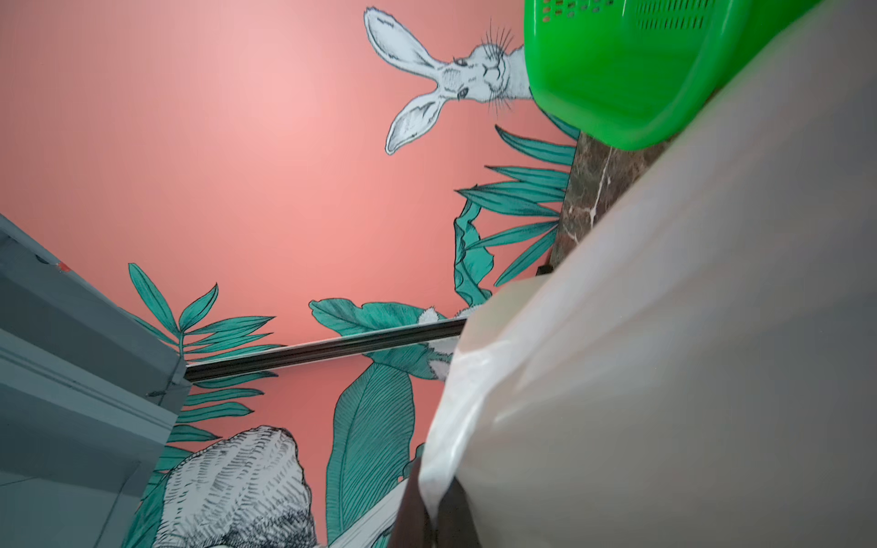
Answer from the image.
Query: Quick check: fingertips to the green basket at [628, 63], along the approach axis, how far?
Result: 0.280 meters
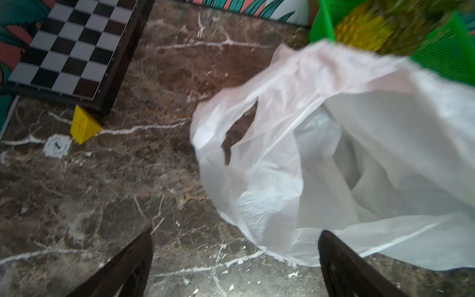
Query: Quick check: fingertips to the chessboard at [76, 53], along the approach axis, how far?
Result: 0.270 meters
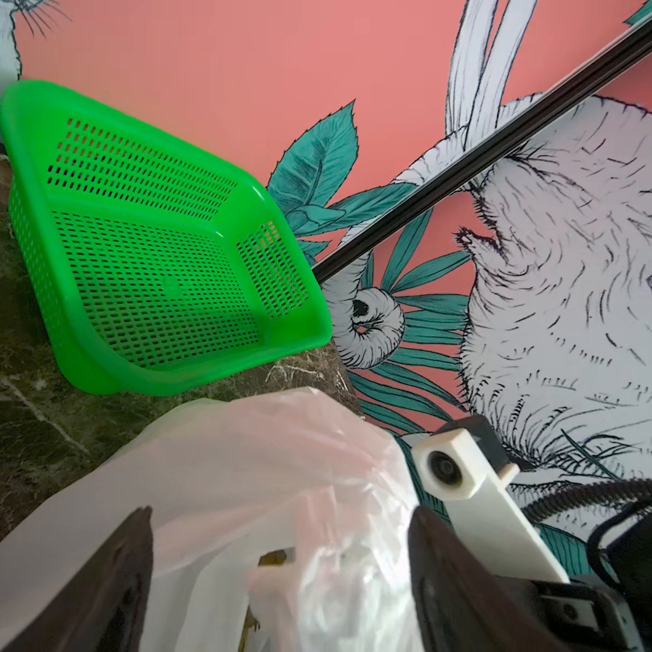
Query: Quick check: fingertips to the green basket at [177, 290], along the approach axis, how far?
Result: 0.351 meters
